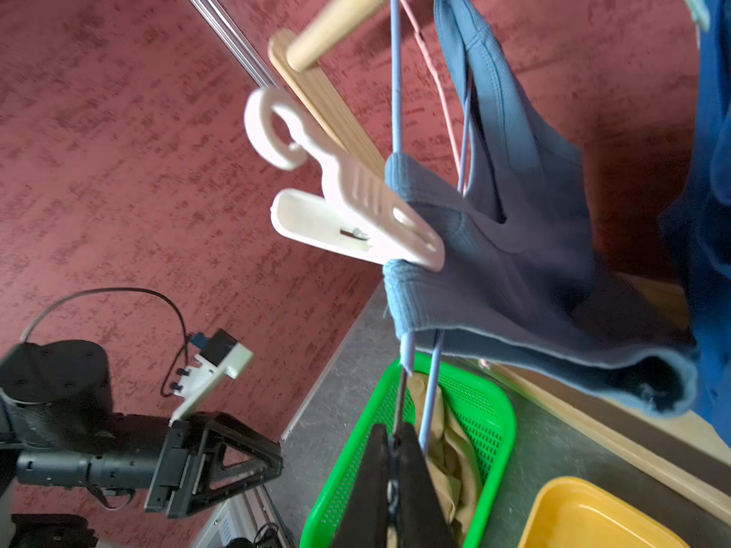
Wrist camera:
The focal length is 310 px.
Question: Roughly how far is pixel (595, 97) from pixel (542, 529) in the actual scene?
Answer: About 50.9 centimeters apart.

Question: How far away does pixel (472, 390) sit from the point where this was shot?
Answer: It's roughly 50.3 centimeters from the lens.

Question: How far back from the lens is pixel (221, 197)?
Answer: 74.2 centimeters or so.

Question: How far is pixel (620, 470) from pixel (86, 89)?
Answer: I'd say 103.7 centimeters.

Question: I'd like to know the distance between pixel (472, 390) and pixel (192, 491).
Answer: It comes to 39.6 centimeters.

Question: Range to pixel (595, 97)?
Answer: 34.4 centimeters.

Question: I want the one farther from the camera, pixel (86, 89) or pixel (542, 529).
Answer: Pixel (86, 89) is more distant.

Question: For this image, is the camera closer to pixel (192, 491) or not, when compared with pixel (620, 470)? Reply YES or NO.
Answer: YES.

